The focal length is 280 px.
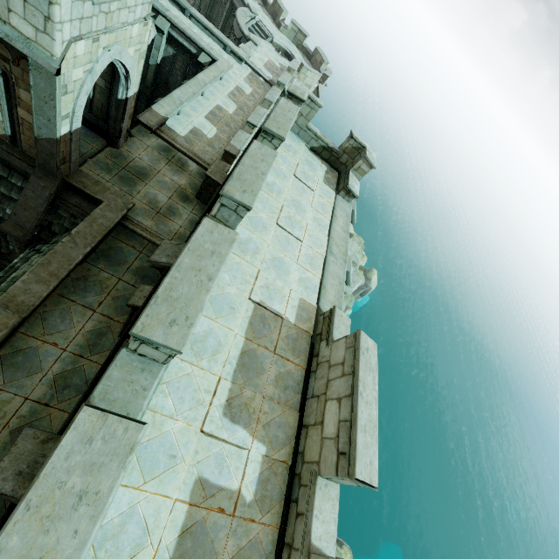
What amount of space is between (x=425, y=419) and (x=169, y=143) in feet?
190

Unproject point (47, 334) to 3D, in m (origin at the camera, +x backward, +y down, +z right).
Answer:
(-7.55, 1.50, -6.26)

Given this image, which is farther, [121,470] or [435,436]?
[435,436]

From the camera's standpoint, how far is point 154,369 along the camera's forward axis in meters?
3.79

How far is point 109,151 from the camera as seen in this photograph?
1116cm

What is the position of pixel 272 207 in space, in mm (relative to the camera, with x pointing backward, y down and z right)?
(-7824, -2017, -208)

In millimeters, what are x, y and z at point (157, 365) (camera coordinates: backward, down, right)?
(-3842, 1183, -1675)

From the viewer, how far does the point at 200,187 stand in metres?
12.1

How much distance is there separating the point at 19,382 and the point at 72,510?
6.54m

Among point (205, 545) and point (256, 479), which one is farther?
point (256, 479)

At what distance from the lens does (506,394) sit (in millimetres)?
75438

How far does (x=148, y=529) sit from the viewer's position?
11.4 ft

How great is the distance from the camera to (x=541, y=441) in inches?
2827

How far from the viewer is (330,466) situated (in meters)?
4.24

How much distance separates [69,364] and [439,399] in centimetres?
6028

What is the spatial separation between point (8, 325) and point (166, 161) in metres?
8.93

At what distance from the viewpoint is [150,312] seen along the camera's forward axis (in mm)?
3402

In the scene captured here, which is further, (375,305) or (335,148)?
(375,305)

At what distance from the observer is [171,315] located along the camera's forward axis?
3480 millimetres

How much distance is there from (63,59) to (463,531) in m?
68.7

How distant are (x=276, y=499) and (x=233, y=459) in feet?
3.15

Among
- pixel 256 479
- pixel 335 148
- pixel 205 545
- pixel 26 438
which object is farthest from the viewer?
pixel 335 148

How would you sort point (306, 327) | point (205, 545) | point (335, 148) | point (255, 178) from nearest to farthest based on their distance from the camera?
1. point (205, 545)
2. point (255, 178)
3. point (306, 327)
4. point (335, 148)
